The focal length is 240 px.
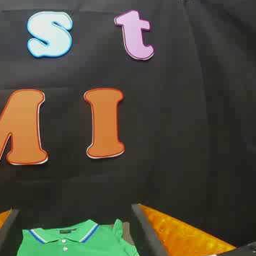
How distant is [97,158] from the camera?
3.294ft

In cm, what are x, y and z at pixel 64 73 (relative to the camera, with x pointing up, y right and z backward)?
(27.8, -27.3, -98.8)

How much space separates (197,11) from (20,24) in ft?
3.293

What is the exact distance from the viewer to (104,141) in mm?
1022

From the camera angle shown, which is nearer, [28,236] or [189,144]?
[28,236]

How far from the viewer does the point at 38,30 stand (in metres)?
0.973

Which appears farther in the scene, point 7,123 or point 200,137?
point 200,137

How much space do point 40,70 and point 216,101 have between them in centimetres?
87.2

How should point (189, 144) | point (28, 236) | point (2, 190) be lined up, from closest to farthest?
point (28, 236)
point (2, 190)
point (189, 144)

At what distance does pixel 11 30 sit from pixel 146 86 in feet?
2.365

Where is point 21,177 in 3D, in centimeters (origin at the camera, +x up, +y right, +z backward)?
(-24.1, -42.6, -87.7)

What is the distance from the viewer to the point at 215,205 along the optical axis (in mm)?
1124

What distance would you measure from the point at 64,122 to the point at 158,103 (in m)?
0.467

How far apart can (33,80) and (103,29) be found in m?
0.467

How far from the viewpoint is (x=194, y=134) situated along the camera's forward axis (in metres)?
1.187

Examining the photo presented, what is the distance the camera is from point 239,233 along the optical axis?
0.971 m

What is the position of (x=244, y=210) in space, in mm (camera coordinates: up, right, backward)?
(-451, 583, -982)

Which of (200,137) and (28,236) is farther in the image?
(200,137)

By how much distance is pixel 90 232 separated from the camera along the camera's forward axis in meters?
0.493

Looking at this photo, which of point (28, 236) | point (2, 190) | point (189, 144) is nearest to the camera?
point (28, 236)

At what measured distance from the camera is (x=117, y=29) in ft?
3.646

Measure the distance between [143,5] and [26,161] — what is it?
114.7cm

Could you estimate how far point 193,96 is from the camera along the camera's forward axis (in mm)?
1197
